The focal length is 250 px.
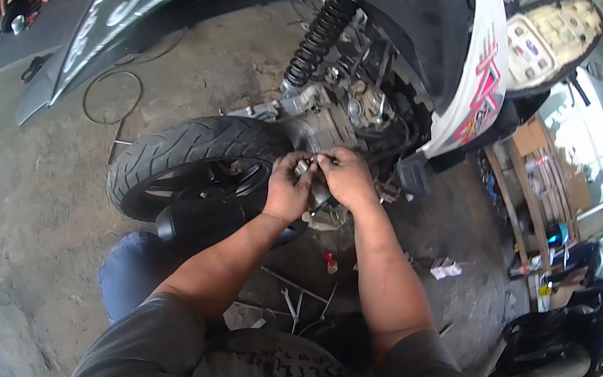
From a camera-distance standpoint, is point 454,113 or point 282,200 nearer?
point 454,113

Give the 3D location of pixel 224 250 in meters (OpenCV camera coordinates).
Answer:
(-0.117, 0.095, 0.356)

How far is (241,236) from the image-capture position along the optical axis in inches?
14.84

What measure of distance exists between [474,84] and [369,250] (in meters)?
0.28

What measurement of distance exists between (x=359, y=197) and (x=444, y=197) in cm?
123.8

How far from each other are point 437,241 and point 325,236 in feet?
2.38

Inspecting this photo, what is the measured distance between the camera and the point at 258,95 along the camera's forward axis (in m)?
1.05

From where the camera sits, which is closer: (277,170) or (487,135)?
(277,170)

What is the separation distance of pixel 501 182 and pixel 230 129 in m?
2.02

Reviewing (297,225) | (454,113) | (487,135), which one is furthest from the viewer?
(487,135)

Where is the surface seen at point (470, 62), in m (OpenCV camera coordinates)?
(0.173, -0.126, 0.184)

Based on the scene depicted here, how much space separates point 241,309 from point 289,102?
25.80 inches

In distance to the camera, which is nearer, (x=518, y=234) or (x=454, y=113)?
(x=454, y=113)

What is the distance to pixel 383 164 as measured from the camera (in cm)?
55.6

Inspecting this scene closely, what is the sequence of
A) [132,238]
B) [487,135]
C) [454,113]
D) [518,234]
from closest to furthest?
[454,113], [132,238], [487,135], [518,234]

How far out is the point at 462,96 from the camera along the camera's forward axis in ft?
0.80

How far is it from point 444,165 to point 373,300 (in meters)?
0.73

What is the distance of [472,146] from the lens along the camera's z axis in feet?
2.51

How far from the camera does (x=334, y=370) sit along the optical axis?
0.28 meters

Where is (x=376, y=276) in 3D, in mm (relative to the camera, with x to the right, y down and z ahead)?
(112, 135, 346)

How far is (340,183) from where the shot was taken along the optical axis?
1.276 feet

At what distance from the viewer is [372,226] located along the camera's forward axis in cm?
36.7

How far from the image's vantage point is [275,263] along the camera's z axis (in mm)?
836
